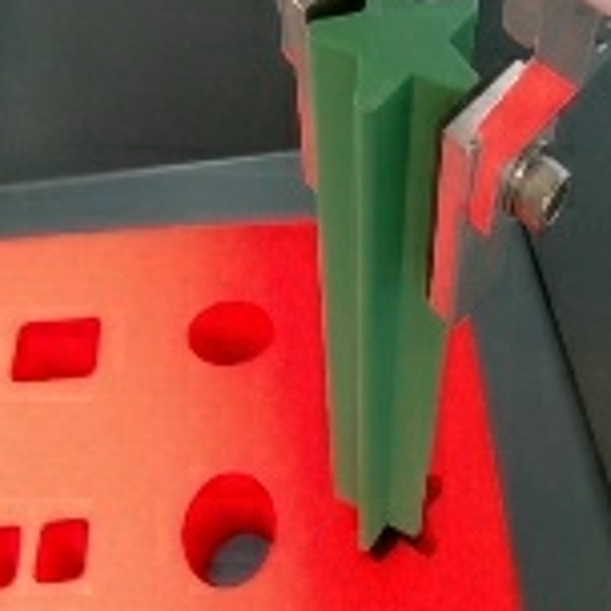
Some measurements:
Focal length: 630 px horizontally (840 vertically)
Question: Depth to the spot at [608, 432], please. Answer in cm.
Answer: 29.9 cm

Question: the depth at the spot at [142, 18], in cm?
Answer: 35.2 cm

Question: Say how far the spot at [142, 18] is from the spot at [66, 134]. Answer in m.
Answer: 0.073 m

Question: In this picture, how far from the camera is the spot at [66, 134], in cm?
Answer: 38.3 cm

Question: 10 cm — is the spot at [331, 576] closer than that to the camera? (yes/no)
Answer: no

